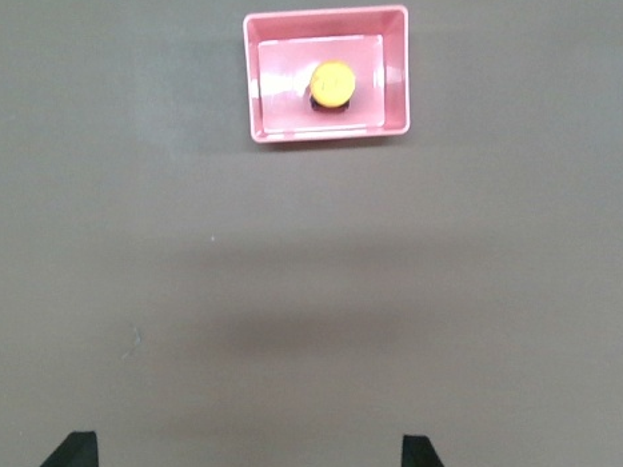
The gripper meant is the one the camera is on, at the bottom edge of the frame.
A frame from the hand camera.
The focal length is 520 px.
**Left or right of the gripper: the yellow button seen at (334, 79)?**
right

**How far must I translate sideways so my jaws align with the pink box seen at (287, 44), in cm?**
right: 1.3

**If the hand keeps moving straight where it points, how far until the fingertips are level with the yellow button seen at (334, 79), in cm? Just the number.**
30.5

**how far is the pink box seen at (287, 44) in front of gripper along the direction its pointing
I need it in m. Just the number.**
0.378

